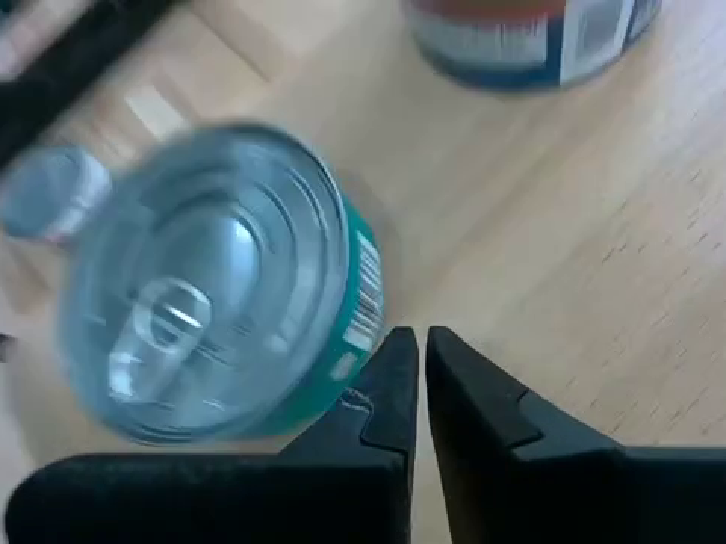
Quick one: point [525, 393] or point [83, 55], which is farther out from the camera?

point [83, 55]

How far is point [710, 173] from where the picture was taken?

12.3cm

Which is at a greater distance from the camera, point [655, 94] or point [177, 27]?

point [177, 27]

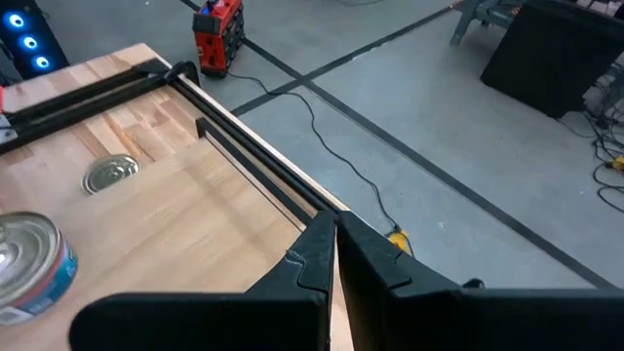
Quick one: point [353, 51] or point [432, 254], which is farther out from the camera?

point [353, 51]

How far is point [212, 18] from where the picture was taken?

181.9cm

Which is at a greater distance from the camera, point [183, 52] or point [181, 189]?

point [183, 52]

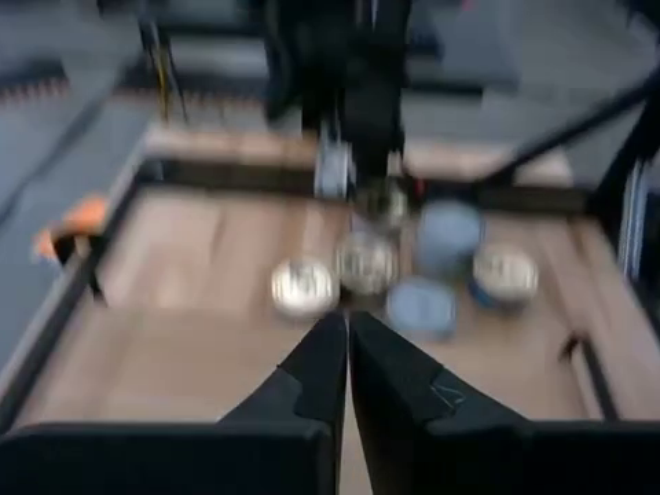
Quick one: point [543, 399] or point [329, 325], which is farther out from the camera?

point [543, 399]

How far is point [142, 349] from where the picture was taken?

35.0cm

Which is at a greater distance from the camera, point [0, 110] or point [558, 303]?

point [0, 110]

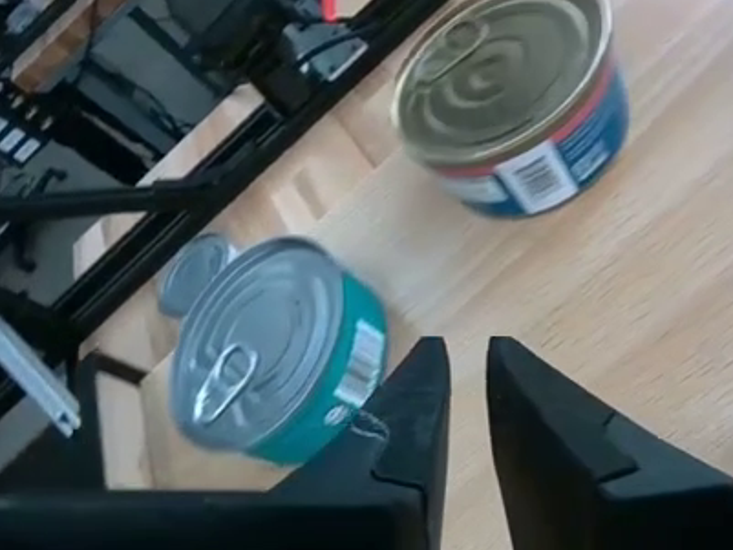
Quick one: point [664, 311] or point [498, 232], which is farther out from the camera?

point [498, 232]

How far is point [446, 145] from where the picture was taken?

20.6cm

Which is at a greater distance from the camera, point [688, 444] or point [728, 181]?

point [728, 181]

